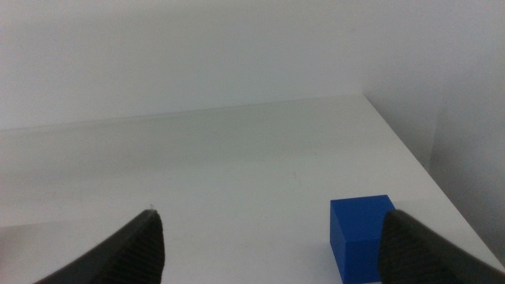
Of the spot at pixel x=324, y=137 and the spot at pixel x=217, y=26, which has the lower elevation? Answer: spot at pixel x=324, y=137
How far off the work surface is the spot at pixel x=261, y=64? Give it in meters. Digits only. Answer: 0.076
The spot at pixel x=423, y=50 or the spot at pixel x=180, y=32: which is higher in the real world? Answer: spot at pixel x=180, y=32
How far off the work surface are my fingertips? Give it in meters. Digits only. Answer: 0.166
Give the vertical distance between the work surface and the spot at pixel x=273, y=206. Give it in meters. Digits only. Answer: 0.000
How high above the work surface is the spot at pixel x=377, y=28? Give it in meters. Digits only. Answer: 0.114
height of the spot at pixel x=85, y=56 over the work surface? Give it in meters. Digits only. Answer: 0.118
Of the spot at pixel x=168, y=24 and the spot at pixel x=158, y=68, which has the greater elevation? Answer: spot at pixel x=168, y=24
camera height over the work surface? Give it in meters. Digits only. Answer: 0.252
